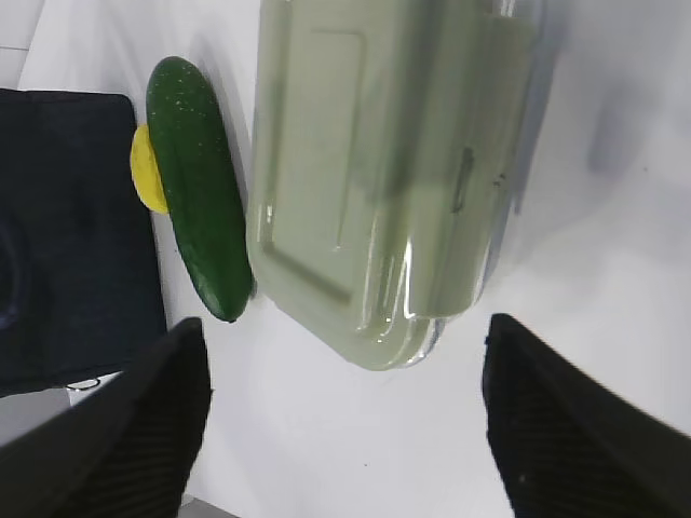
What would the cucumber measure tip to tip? 6.8 inches end to end.
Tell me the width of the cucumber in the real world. Probably around 1.7 inches.
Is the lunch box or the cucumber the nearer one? Going with the lunch box.
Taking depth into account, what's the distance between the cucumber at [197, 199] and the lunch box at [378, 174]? Estimated: 7.5 inches.
